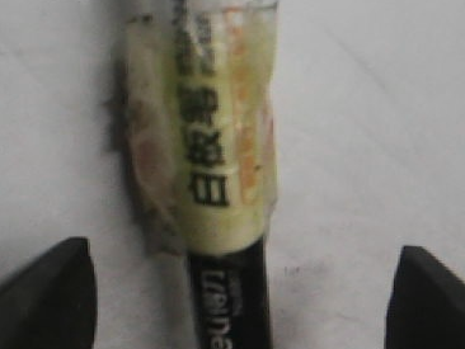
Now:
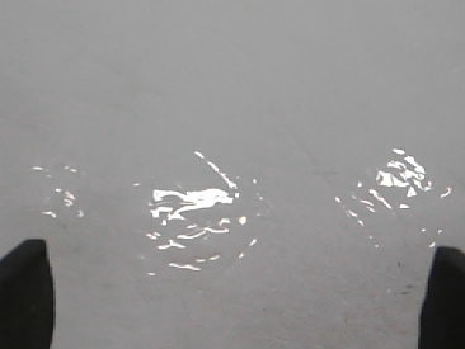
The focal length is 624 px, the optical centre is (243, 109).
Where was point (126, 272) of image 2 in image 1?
out of view
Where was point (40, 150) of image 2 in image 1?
out of view
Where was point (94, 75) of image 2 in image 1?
out of view
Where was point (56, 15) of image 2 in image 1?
out of view
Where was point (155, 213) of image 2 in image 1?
out of view
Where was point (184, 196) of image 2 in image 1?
out of view
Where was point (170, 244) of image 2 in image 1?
out of view
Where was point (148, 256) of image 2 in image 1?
out of view
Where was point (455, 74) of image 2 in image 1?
out of view
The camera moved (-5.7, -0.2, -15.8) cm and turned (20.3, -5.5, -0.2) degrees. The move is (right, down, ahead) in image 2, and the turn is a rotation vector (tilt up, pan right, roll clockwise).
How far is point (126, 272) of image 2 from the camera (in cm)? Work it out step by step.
Match in image 1: out of view, so can't triangulate
Depth by eye ≈ 23.3 cm
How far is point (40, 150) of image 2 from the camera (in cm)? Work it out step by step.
Match in image 1: out of view, so can't triangulate
Depth by eye ≈ 22.5 cm
